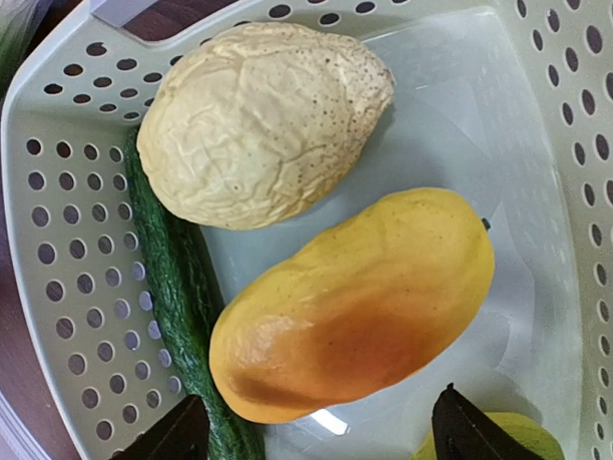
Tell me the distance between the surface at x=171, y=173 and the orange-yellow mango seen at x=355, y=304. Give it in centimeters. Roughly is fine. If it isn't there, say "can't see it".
6 centimeters

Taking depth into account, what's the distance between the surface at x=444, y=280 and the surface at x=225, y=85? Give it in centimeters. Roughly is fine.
7 centimeters

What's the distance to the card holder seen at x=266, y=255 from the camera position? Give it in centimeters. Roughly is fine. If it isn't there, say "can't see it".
can't see it

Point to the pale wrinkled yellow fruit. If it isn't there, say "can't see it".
x=260, y=118

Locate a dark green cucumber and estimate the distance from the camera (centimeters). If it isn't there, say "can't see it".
x=183, y=304, 13 centimeters

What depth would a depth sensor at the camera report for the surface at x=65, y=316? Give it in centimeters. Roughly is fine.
11 centimeters

